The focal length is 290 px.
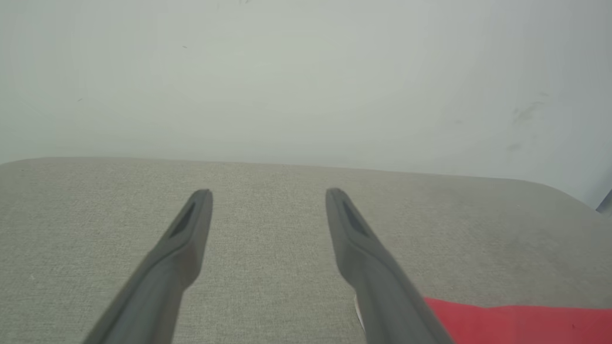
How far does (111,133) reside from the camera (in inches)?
22.81

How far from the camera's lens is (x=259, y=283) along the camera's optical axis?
0.27m

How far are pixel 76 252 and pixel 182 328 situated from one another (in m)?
0.14

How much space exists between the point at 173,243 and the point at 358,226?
0.05 m

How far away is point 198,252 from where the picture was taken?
0.08 metres

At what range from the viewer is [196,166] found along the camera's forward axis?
46.0 cm

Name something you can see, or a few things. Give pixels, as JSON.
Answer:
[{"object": "red cloth", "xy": [522, 333]}]

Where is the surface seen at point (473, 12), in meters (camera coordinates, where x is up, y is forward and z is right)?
(0.331, 0.614, 0.345)

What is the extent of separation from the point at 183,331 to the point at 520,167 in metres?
0.95

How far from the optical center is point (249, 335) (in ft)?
0.73

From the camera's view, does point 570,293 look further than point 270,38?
No

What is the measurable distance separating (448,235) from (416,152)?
1.323ft

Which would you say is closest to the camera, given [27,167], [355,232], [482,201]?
[355,232]

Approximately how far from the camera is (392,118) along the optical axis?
2.277ft

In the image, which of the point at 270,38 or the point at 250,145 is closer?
the point at 270,38

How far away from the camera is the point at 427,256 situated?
13.41 inches

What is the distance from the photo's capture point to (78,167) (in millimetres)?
398

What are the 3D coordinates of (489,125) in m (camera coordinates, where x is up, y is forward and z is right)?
(0.119, 0.758, 0.460)
